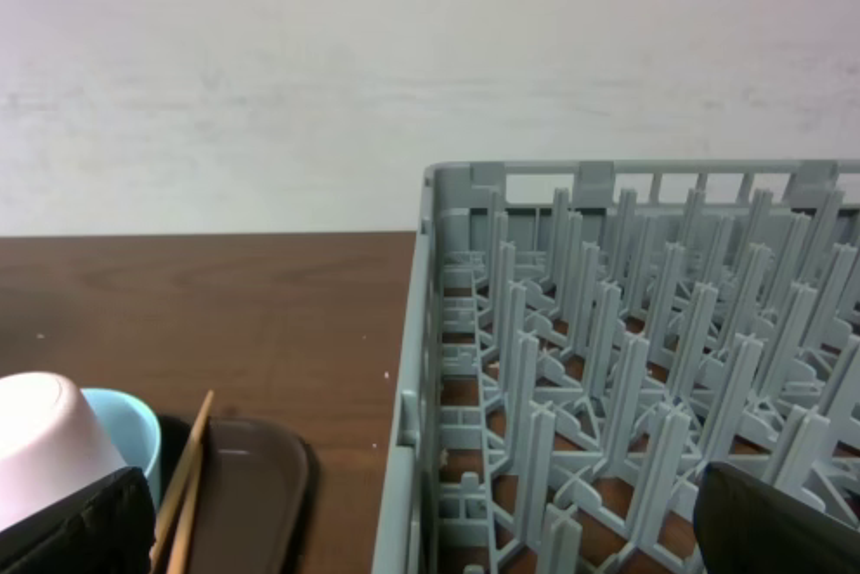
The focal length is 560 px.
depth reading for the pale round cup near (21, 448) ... 226mm
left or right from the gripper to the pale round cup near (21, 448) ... Left
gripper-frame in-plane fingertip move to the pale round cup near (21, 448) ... Left 159mm, down 74mm
